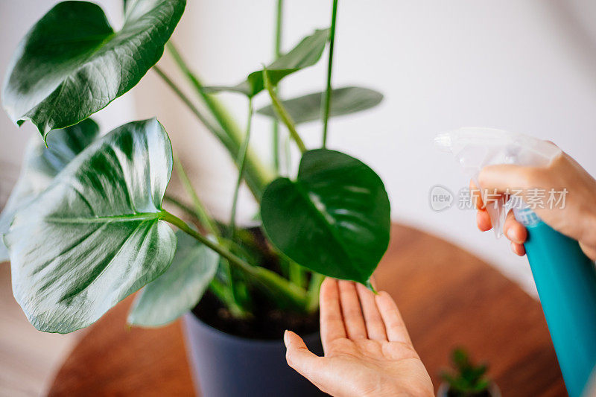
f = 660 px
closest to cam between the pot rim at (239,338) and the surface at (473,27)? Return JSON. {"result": "pot rim at (239,338)"}
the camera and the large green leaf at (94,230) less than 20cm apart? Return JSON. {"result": false}
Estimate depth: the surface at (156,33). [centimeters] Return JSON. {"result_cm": 52.6}
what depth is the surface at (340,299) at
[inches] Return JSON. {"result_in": 25.9}
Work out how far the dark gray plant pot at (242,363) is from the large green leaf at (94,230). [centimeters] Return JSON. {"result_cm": 20.9}
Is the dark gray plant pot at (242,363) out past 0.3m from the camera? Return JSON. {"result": true}
